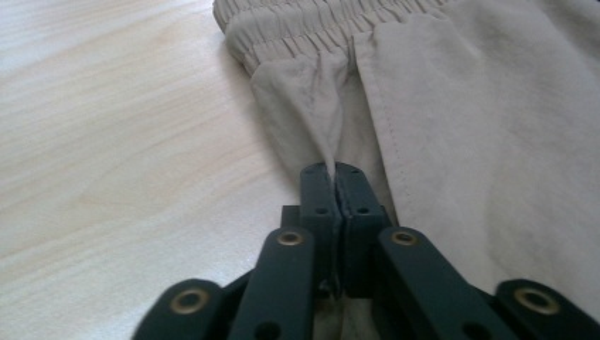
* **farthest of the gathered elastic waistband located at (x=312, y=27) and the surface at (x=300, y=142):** The gathered elastic waistband located at (x=312, y=27)
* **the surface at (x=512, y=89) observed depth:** 14 cm
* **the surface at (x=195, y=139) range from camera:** 12 cm
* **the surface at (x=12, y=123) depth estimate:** 12 cm
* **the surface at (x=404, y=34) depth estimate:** 15 cm
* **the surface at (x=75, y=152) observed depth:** 12 cm
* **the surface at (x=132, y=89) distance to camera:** 13 cm
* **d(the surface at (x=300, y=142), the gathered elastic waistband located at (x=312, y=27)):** 7 cm
